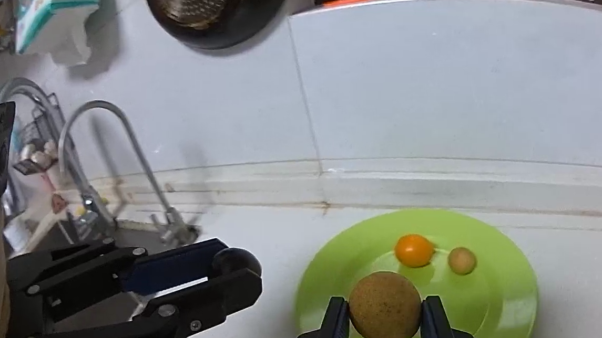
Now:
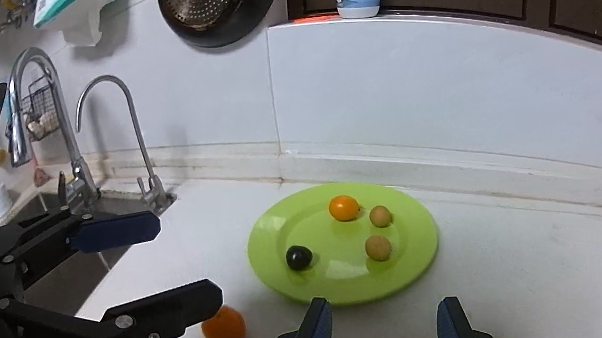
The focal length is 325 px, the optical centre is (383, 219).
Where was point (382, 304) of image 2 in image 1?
out of view
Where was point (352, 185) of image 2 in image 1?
[418, 212]
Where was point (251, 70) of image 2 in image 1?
[273, 72]
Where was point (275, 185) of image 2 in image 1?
[318, 211]
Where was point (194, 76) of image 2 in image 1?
[204, 85]
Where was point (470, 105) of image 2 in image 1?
[560, 108]
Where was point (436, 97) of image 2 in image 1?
[519, 97]
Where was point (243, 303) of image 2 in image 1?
out of view
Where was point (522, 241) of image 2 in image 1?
out of view
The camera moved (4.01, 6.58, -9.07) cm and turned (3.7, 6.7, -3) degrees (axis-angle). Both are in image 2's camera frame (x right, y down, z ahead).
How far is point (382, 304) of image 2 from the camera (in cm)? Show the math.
Same point in image 1: out of view, so can't triangulate
Estimated depth ≈ 31.1 cm
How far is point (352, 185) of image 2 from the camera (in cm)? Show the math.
Same point in image 1: (418, 212)
Lens distortion: small
Corrected for the turn = (418, 212) rotated by (-3.7, -6.7, 3) degrees = (380, 234)
Disparity in y = 234 - 185 = 49 px
Pixels from centre = 234 - 219 = 15 px
Depth = (focal length · move down - pixels from centre · move ahead) / disparity = (325 · 6.58 - 15 · (-9.07)) / 49 = (2138.5 - (-136.05)) / 49 = 2274.55 / 49 = 46.4 cm
